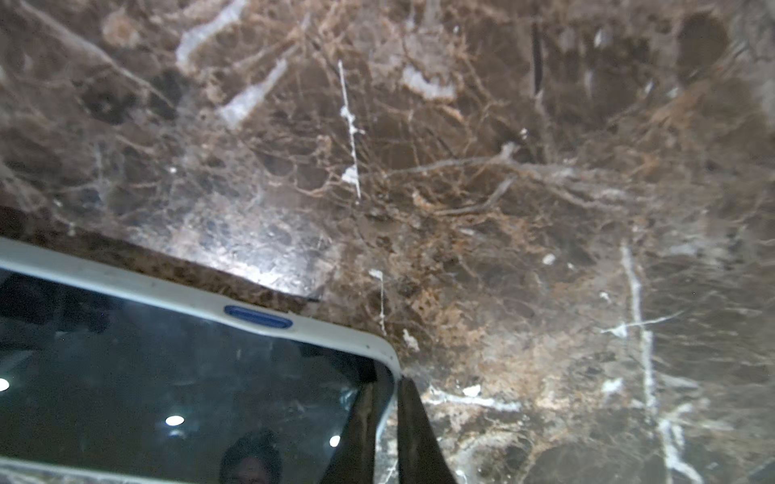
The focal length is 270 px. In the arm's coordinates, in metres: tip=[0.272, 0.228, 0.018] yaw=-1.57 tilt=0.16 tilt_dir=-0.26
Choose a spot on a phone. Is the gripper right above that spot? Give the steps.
Phone: pixel (160, 380)
Where the gripper would land: (384, 389)
Gap right in the image ≈ -0.074 m
Gap up in the image ≈ 0.009 m
Image right, in the arm's axes = (cos(yaw), sin(yaw)) = (cos(-1.57), sin(-1.57)) = (0.001, -1.000)
Image up, in the arm's axes = (-sin(yaw), cos(yaw)) = (1.000, 0.001)
Move = gap right × image right + gap up × image up = -0.074 × (0.001, -1.000) + 0.009 × (1.000, 0.001) = (0.009, 0.074) m
Target = tip + move = (0.272, 0.228) + (0.009, 0.074) = (0.281, 0.302) m
Distance to move = √(0.009² + 0.074²) = 0.075 m
Lined up (within 0.02 m)? 0.075 ≥ 0.02, so no
